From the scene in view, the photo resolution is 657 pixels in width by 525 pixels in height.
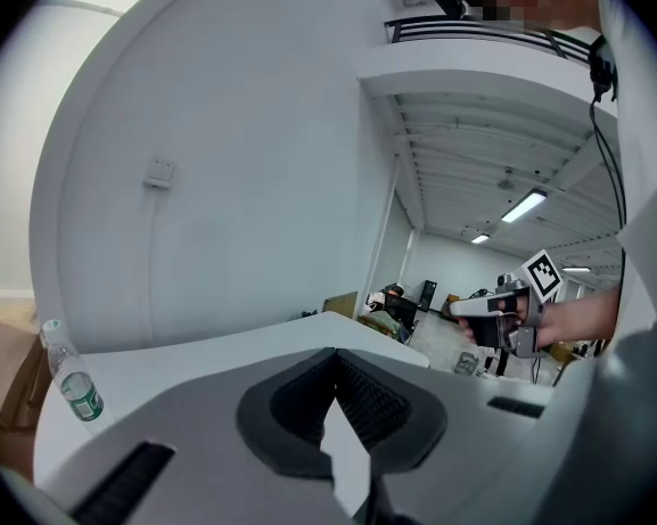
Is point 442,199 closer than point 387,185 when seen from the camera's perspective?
No

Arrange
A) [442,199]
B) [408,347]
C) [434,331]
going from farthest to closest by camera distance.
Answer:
[434,331], [442,199], [408,347]

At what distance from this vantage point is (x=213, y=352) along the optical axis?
0.43 meters

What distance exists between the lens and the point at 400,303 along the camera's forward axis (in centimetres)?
219.9

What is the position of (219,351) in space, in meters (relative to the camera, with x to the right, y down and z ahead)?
(-0.343, 0.273, 0.448)

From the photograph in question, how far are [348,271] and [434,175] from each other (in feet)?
7.63

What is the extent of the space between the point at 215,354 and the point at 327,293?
91.8cm

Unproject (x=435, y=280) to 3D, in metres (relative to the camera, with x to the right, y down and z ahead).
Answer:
(3.410, 0.567, 4.894)

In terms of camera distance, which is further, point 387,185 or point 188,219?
point 387,185

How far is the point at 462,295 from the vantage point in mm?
4440

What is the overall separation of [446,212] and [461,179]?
74.67 inches

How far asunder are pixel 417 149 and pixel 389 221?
127.4 cm

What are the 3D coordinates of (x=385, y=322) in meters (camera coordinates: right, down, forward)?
(0.546, 0.582, 1.541)

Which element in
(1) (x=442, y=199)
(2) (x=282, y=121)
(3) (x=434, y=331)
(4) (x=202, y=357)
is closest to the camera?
(4) (x=202, y=357)

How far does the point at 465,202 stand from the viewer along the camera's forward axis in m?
2.79

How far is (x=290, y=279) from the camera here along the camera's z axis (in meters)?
0.91

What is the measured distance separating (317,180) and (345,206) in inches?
14.23

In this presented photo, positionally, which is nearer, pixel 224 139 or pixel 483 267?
pixel 224 139

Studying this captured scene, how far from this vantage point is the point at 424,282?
16.579 ft

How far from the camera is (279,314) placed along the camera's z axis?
893 mm

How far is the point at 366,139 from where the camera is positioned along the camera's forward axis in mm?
1188

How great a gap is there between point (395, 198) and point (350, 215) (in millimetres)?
2104

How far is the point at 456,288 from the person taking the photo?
4.56 metres
